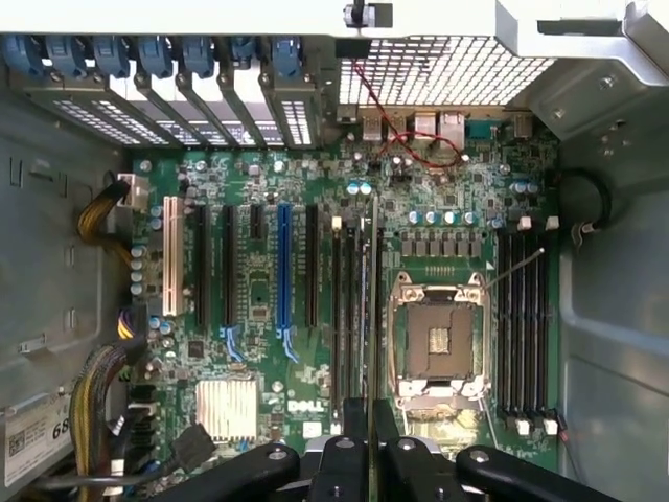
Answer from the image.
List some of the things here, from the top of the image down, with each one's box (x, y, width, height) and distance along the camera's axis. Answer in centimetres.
red wire: [353, 62, 109, 106]; 29.9 cm
green motherboard: [133, 120, 425, 350]; 31.1 cm
yellow black cable bundle: [77, 180, 55, 85]; 24.1 cm
white expansion slot: [162, 197, 22, 119]; 29.5 cm
black memory slot: [305, 204, 14, 123]; 30.3 cm
blue expansion slot: [276, 204, 22, 159]; 30.2 cm
black expansion slot: [250, 204, 16, 37]; 30.4 cm
black memory slot: [221, 205, 16, 122]; 30.1 cm
black memory slot: [193, 206, 18, 122]; 30.0 cm
black memory slot: [343, 228, 14, 170]; 30.8 cm
black memory slot: [372, 228, 13, 168]; 30.9 cm
black memory slot: [330, 231, 12, 179]; 30.7 cm
black memory slot: [524, 233, 14, 182]; 30.9 cm
black memory slot: [497, 234, 14, 180]; 30.9 cm
black memory slot: [508, 235, 16, 178]; 30.8 cm
black memory slot: [537, 238, 13, 173]; 31.0 cm
blue expansion slot: [220, 326, 24, 36]; 29.5 cm
yellow black cable bundle: [69, 338, 76, 164]; 22.9 cm
black cable connector: [33, 425, 182, 65]; 26.0 cm

